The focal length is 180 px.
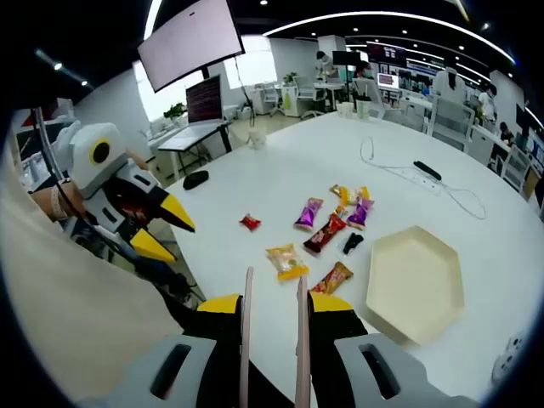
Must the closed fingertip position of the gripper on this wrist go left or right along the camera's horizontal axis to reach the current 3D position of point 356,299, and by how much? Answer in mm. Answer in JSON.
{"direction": "right", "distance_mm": 115}

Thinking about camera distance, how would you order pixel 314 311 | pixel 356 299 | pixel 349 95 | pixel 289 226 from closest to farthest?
1. pixel 314 311
2. pixel 356 299
3. pixel 289 226
4. pixel 349 95

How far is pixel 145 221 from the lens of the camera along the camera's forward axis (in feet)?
0.627

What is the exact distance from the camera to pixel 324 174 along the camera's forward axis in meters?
0.489

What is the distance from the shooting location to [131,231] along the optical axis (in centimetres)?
13.8

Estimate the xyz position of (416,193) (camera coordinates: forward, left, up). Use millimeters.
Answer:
(372, -377, 47)

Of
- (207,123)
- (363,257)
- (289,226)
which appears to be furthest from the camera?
(207,123)

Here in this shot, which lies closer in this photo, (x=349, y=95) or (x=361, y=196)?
(x=361, y=196)

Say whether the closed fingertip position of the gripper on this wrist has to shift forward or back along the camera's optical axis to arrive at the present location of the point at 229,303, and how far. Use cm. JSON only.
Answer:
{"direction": "back", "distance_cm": 4.2}

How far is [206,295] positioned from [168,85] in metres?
0.974

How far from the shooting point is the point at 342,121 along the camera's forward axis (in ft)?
2.761

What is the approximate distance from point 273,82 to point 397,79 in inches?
124.75

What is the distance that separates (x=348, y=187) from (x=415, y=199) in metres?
0.188

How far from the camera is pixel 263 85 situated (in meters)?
3.836

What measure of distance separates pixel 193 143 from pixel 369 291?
0.751 m

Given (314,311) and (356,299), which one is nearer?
(314,311)

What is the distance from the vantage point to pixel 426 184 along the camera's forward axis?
0.390 meters

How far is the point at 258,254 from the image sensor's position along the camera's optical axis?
331 millimetres

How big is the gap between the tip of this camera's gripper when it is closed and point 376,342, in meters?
0.085

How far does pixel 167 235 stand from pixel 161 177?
1714 millimetres

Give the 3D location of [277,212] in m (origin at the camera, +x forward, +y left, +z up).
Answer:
(0.407, -0.005, -0.003)

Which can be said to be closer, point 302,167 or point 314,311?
point 314,311

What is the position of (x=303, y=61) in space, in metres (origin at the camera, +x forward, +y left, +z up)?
(4.202, -0.885, 4.737)

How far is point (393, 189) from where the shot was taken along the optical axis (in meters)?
0.398

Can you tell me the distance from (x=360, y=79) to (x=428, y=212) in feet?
6.355

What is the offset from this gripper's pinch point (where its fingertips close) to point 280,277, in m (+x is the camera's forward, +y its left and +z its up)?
(0.149, 0.002, -0.052)

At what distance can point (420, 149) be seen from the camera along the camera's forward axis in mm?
546
